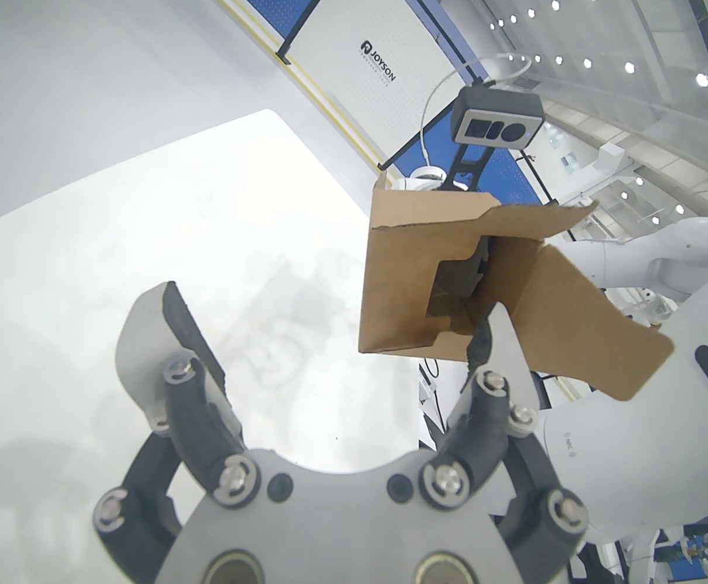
Question: What's the distance from my viewpoint to the surface at (163, 67) in cm? Answer in JSON.
Answer: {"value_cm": 133.7}

Question: Which of the surface at (282, 243) and the surface at (72, 357) is at the front, depth-wise? Answer in JSON.
Answer: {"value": "surface at (72, 357)"}

Question: the surface at (275, 48) or the surface at (586, 261) nearer to camera
Answer in JSON.
Answer: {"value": "surface at (586, 261)"}

Question: how far away is the surface at (626, 40) from the camera in this shot
I need it in cm. Answer in JSON.
Answer: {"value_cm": 336.9}

